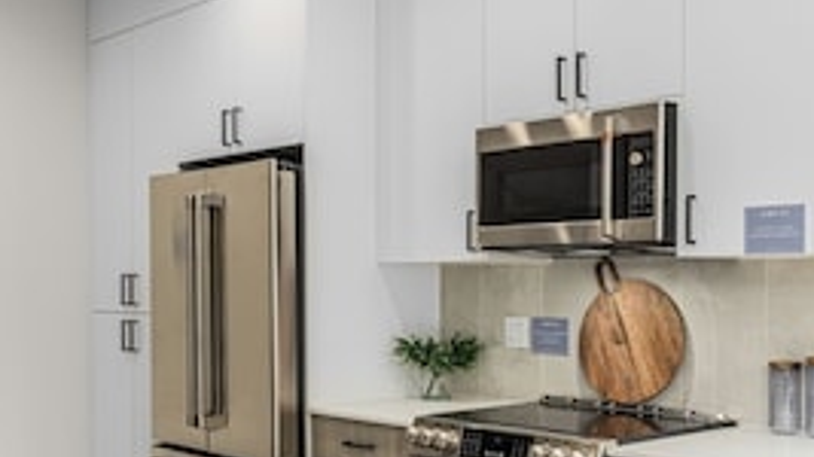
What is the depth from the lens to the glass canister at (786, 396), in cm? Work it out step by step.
Edge pixels: (786, 358), (785, 434)
Real span across the view ≈ 21.2 cm
Span in the image = √((786 - 785)² + (434 - 358)²) = 76 px
Focal length ≈ 1130 px
Distance = focal length × real span / span in the image = 1130 × 21.2 / 76 = 315.2 cm
